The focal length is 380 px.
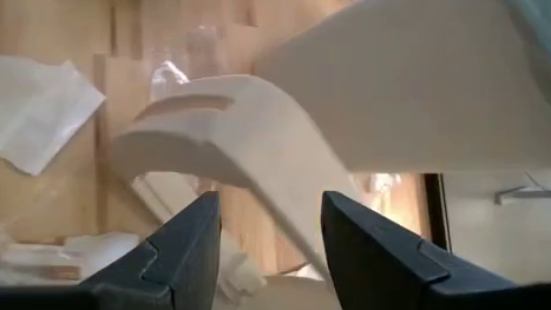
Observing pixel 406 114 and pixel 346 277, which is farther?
pixel 406 114

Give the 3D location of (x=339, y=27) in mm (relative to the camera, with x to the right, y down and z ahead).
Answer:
(49, -99, 301)

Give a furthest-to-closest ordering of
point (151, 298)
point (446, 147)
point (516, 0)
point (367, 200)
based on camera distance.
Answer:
point (367, 200)
point (446, 147)
point (516, 0)
point (151, 298)

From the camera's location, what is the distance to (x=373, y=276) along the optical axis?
7.8 centimetres

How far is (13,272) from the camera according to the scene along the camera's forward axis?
9.09 inches

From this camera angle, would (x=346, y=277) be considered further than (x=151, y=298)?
Yes

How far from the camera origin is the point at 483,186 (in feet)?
9.23

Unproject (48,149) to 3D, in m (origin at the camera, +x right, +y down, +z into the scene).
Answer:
(-0.160, -0.004, 0.255)

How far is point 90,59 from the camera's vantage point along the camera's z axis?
11.10 inches

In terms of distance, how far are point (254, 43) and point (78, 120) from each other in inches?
7.97

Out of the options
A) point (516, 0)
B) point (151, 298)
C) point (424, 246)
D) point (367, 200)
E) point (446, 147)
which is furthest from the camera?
point (367, 200)

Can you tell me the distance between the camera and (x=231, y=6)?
15.15 inches

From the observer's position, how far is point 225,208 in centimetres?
35.4

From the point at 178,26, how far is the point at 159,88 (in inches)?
2.55

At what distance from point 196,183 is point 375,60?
176mm

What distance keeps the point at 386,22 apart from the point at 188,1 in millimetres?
186

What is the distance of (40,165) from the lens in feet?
0.82

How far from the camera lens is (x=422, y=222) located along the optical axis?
59.3 centimetres

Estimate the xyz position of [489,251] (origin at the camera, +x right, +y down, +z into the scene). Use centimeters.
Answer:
(142.3, 64.8, 271.4)

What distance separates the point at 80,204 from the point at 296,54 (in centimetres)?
21.4

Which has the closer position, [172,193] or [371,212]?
[371,212]

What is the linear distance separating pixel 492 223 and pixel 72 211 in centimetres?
308.2

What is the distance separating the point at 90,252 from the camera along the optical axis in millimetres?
266
